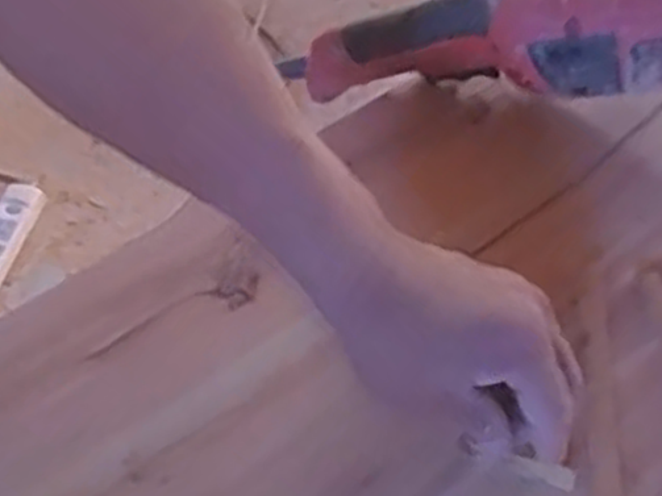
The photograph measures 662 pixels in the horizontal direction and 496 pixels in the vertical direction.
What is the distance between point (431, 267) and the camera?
434mm

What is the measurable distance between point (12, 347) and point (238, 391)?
0.13 metres

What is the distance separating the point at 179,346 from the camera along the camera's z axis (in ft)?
1.81

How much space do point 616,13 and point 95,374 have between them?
0.35 m

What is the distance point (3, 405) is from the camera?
0.53 m

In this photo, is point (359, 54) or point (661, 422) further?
point (359, 54)

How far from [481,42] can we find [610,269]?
0.15 m

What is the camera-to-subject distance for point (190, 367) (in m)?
0.54

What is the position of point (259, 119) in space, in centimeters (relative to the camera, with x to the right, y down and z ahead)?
(-2.8, -5.1, 39.3)

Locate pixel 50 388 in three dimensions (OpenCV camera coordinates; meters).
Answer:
(-0.153, 0.077, 0.537)

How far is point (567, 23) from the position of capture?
569mm

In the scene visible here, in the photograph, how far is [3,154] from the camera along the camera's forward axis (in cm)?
145.3

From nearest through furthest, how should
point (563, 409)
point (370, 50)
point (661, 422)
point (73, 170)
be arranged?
point (563, 409), point (661, 422), point (370, 50), point (73, 170)

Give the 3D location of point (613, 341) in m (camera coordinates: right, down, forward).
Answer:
(0.150, 0.050, 0.537)

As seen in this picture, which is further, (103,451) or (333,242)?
(103,451)

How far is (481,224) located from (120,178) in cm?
93.1

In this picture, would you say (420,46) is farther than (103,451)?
Yes

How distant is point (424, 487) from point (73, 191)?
1.04 meters

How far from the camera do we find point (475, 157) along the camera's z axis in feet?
2.06

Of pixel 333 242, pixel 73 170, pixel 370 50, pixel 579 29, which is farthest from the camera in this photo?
pixel 73 170

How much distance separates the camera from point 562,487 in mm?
486

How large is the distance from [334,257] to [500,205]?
215 millimetres

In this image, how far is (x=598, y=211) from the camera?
0.60 m
